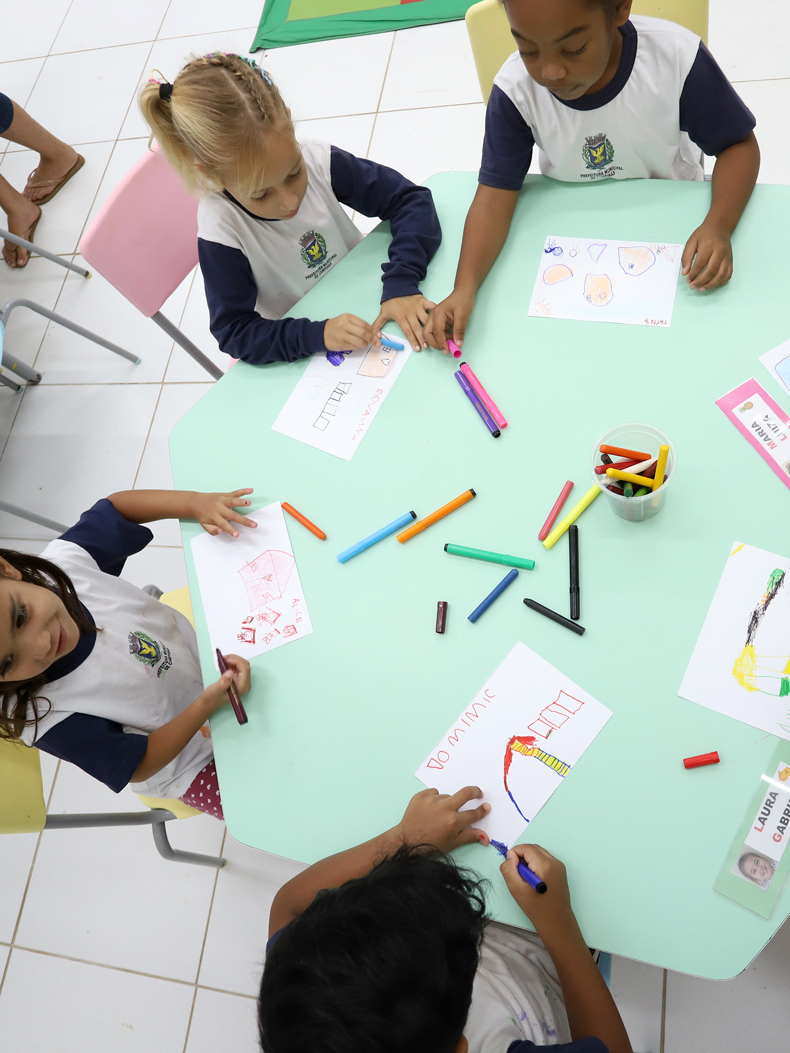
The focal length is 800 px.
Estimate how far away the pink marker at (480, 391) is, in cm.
126.3
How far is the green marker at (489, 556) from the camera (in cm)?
115.5
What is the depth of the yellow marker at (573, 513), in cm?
116.7
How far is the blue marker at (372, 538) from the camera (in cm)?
121.3
